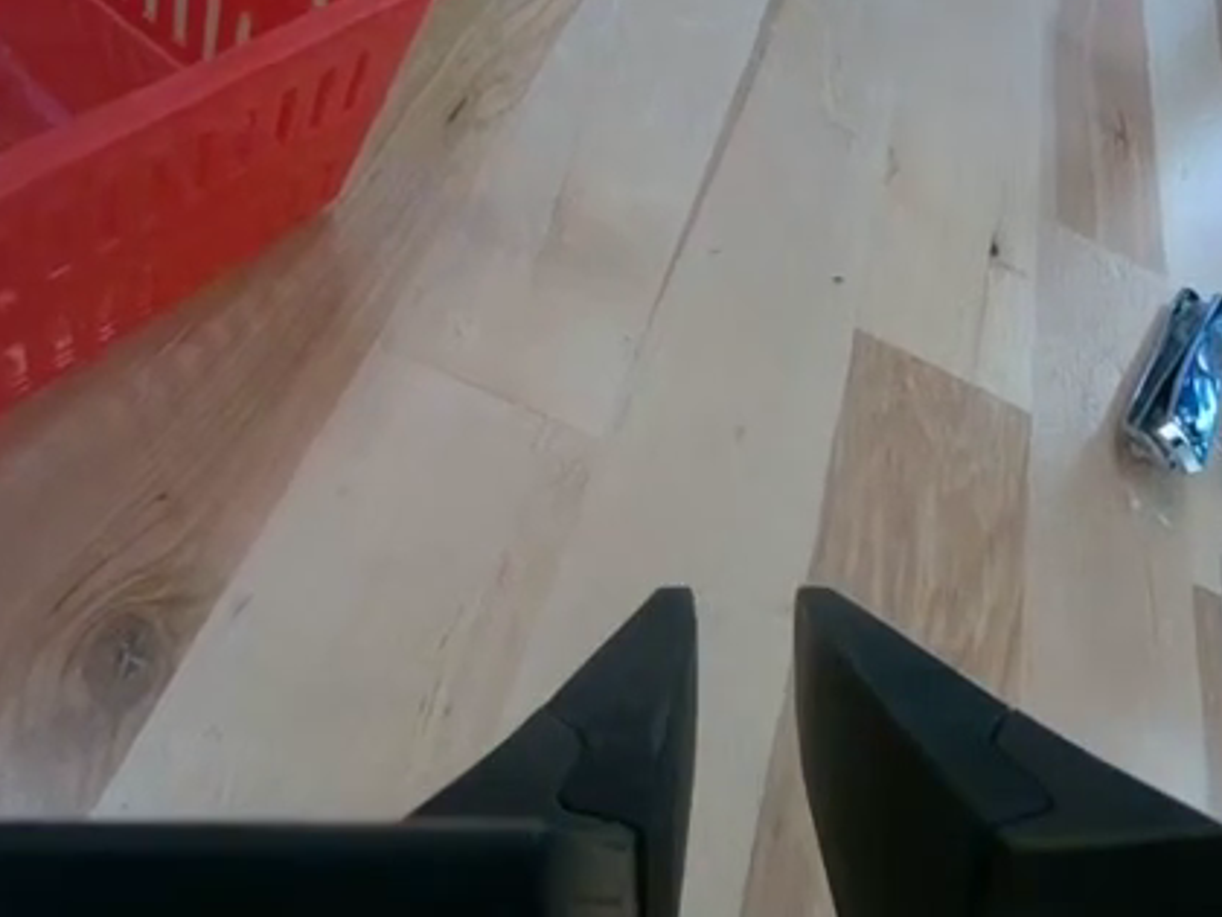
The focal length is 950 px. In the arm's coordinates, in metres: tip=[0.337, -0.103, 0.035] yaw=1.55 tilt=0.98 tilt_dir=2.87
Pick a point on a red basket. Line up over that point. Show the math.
Red basket: pixel (190, 114)
Where the gripper would land: (633, 738)
Offset right in the picture ≈ -0.074 m
Offset up in the picture ≈ 0.046 m
Picture right, in the arm's axes = (cos(yaw), sin(yaw)) = (cos(1.55), sin(1.55)) = (0.021, 1.000)
Picture up, in the arm's axes = (-sin(yaw), cos(yaw)) = (-1.000, 0.021)
Move = offset right × picture right + offset up × picture up = -0.074 × (0.021, 1.000) + 0.046 × (-1.000, 0.021) = (-0.048, -0.073) m
New position = tip + move = (0.337, -0.103) + (-0.048, -0.073) = (0.289, -0.176) m
Length of the move = √((-0.048)² + (-0.073)²) = 0.087 m
Lined up before moving (within 0.02 m)? 0.087 ≥ 0.02, so no
